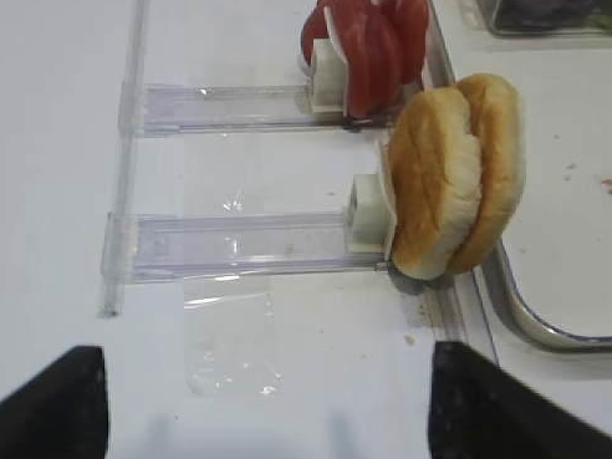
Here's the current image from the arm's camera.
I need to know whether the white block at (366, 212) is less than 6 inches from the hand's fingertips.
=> no
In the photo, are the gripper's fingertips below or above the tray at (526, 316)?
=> below
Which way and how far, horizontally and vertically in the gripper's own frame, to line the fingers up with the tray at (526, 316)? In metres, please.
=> right by 0.124 metres; down by 0.067 metres
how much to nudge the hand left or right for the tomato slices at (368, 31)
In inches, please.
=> right by 2.3 inches
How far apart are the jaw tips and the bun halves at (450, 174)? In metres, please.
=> 0.158 metres
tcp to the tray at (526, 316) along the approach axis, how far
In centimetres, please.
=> 15.3 centimetres
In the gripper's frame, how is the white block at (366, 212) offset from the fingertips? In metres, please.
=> right by 0.050 metres; down by 0.022 metres; forward by 0.177 metres
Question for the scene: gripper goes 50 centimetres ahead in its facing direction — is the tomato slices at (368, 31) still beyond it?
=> no
